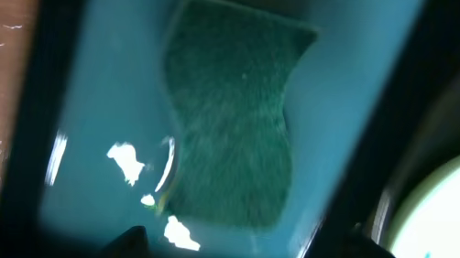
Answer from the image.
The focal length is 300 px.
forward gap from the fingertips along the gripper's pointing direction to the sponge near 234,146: 89 mm
